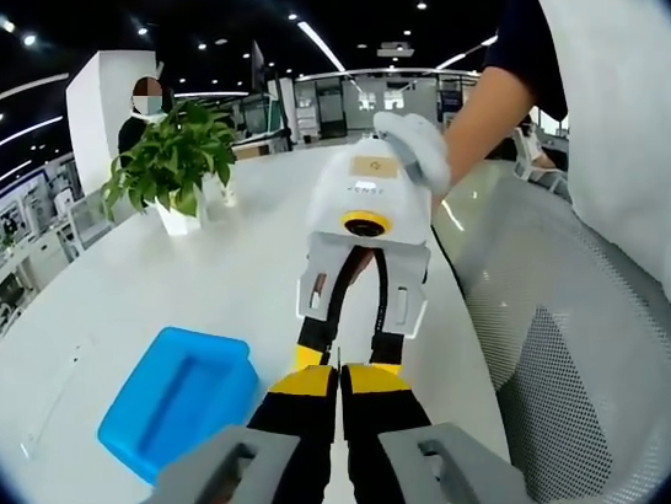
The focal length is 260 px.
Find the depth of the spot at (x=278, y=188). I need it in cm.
86.4 centimeters.
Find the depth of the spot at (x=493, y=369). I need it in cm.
23.2 centimeters.
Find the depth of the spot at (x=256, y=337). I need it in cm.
29.8 centimeters.
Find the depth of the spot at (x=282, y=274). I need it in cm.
41.1 centimeters.
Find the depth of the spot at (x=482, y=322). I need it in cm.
28.4 centimeters.
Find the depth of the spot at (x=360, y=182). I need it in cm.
12.8 centimeters.
